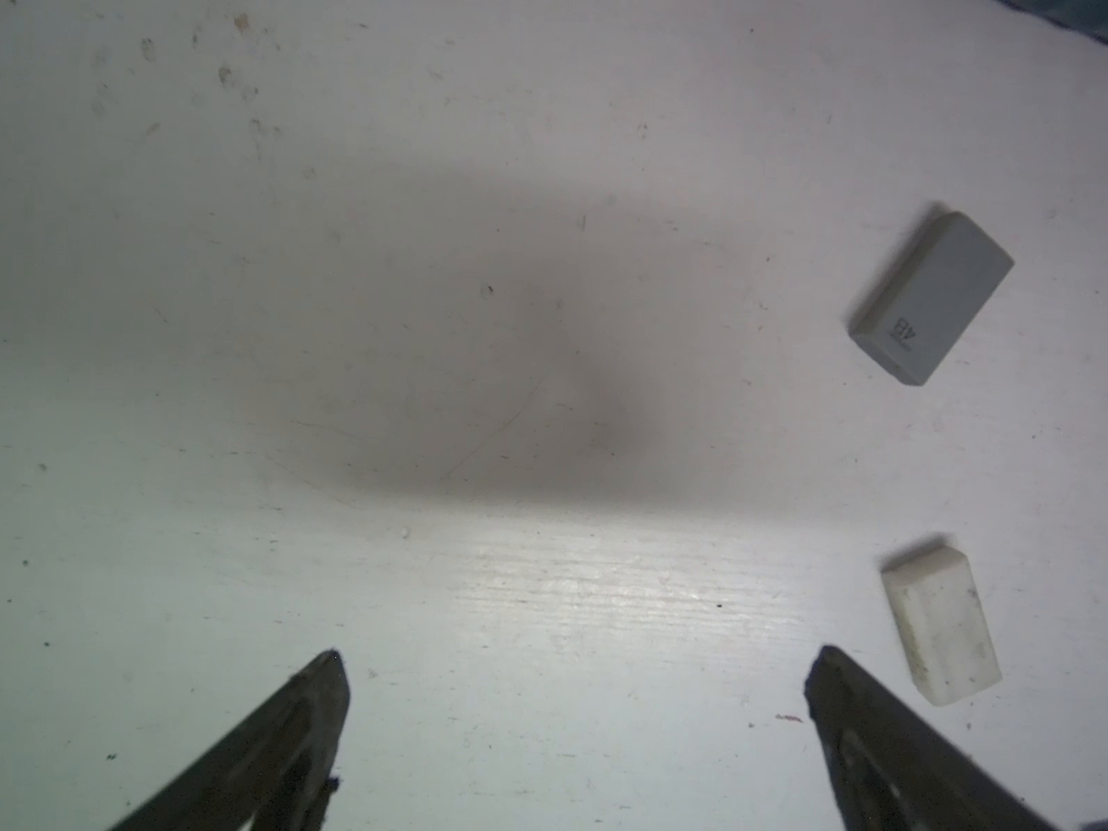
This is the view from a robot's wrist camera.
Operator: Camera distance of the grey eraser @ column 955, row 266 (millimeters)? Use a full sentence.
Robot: The distance from the camera to the grey eraser @ column 955, row 266 is 140 mm.
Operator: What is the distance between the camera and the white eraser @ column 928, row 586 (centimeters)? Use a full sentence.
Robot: From where the picture was taken, the white eraser @ column 928, row 586 is about 15.1 cm away.
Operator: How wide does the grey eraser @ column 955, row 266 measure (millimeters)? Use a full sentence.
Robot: Edge to edge, the grey eraser @ column 955, row 266 spans 26 mm.
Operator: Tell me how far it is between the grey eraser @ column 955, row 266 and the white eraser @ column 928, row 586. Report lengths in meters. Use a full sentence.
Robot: Going straight from the grey eraser @ column 955, row 266 to the white eraser @ column 928, row 586 covers 0.094 m.
